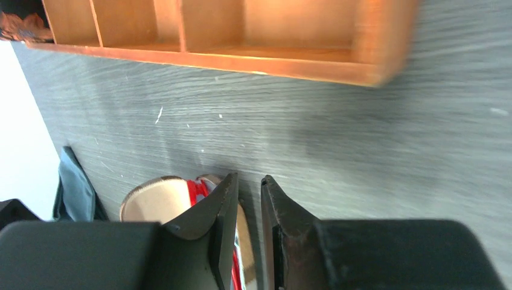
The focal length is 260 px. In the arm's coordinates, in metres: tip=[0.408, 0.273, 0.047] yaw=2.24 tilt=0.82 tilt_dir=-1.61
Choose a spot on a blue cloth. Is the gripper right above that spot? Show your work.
Blue cloth: pixel (77, 206)
Going straight down, the gripper lands at: (280, 160)
Gap right in the picture ≈ -0.392 m
Gap up in the picture ≈ -0.190 m
Picture right, in the arm's axes = (cos(yaw), sin(yaw)) = (cos(2.24), sin(2.24)) = (-0.620, 0.784)
Picture up, in the arm's axes = (-sin(yaw), cos(yaw)) = (-0.784, -0.620)
Move = gap right · picture right + gap up · picture up = -0.392 · (-0.620, 0.784) + (-0.190) · (-0.784, -0.620) = (0.392, -0.190) m
Target = tip + move = (0.408, 0.273) + (0.392, -0.190) = (0.800, 0.083) m
Distance to move = √(0.392² + (-0.190)²) = 0.436 m
Lined up (within 0.02 m)? 0.436 ≥ 0.02, so no
